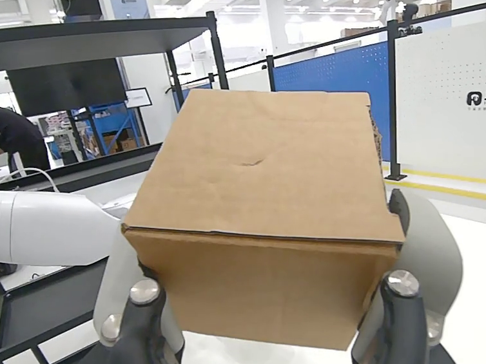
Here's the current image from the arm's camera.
Q: How far should the jaws open to grab the small brown cardboard carton?
A: 13.0cm
B: 8.0cm
C: 3.0cm
D: 4.9cm
A: B
Q: From where this photo was taken, how far away is the small brown cardboard carton?
A: 8.8cm
B: 5.1cm
A: A
